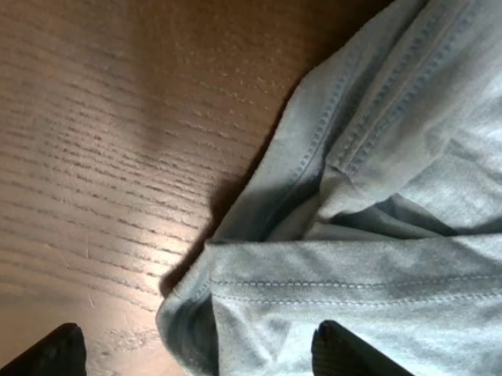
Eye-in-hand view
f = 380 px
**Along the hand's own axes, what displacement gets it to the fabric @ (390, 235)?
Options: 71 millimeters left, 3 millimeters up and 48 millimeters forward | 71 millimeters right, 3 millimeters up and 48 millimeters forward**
71 millimeters right, 3 millimeters up and 48 millimeters forward

